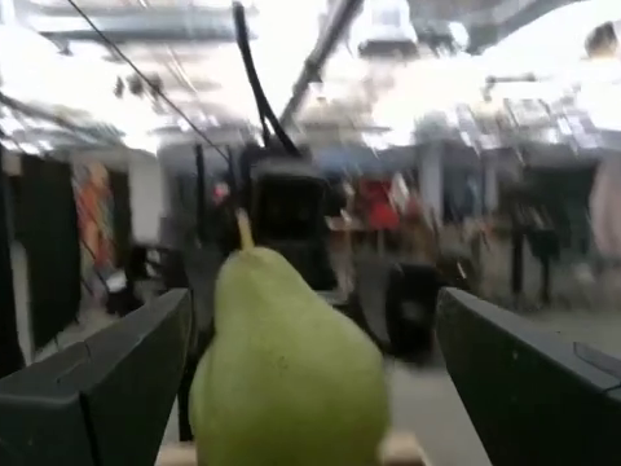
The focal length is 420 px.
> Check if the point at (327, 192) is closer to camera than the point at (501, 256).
Yes
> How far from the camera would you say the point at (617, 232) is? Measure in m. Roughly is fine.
4.9
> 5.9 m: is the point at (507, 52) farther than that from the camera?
No
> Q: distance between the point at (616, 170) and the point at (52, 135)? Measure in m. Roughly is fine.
6.1
